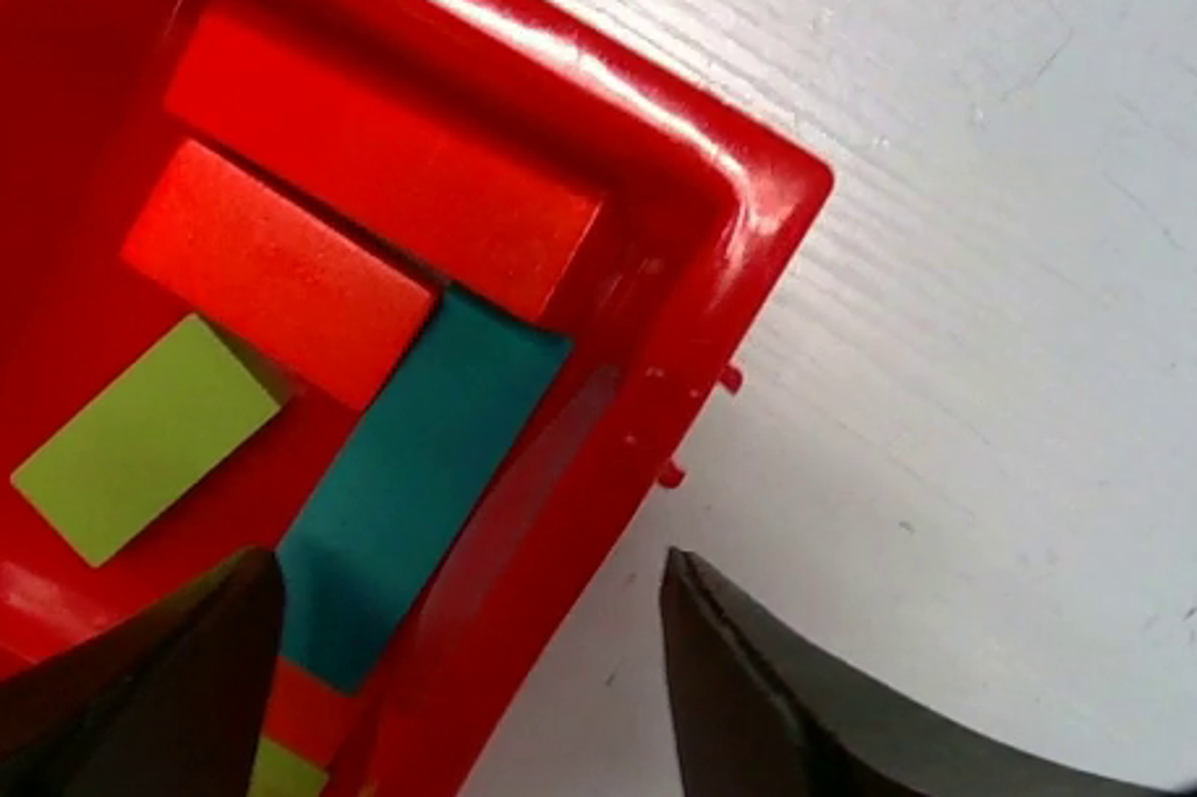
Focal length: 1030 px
Question: Which would be the incorrect pick if the instruction was 'take the one on the left in this view', the lime-green block seen at (189, 401) or the teal bar seen at (382, 523)?
Answer: the teal bar

Question: Turning the photo upside down by spinning it 180 degrees, on which side would the teal bar seen at (382, 523) appear, right or left?
Answer: right

Question: If the robot collected items in top-down order as shown in the photo, which of the teal bar seen at (382, 523) or the lime-green block seen at (189, 401) would be collected earlier?
Answer: the lime-green block

